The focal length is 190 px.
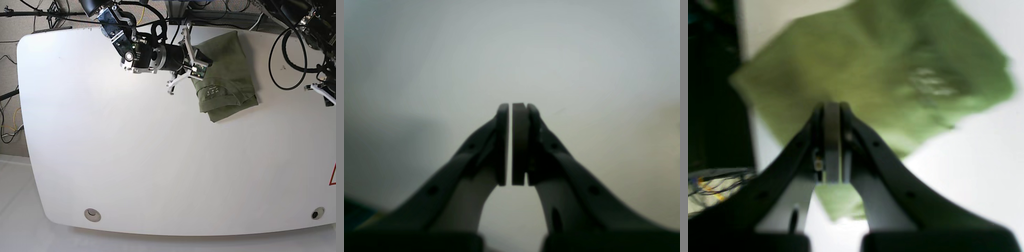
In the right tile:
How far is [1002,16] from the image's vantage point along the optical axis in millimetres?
237

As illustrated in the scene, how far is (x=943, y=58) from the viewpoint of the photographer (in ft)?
0.657

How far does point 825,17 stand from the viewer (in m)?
0.214

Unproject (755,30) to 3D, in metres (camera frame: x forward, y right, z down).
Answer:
(0.230, -0.126, -0.121)

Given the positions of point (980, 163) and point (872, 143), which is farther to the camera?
point (980, 163)

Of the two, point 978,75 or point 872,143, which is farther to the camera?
point 978,75

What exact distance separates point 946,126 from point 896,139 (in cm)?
5.8

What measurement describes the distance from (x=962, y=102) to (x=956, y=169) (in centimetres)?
7.0

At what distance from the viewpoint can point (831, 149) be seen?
9.0 centimetres

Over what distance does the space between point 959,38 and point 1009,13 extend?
0.075 metres

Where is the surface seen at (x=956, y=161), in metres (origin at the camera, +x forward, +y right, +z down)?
(0.208, 0.103, 0.036)

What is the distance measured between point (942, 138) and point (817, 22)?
186mm

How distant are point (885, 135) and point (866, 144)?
4.26 inches

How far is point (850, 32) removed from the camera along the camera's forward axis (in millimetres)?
210

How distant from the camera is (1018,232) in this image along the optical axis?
0.196 m

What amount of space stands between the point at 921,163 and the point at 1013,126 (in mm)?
104

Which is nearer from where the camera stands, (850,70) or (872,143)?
(872,143)

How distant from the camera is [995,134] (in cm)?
21.3

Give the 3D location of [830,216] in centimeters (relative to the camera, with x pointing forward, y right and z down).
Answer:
(19.3, -2.6, 9.2)

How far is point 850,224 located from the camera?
193 mm

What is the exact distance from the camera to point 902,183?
0.064 m
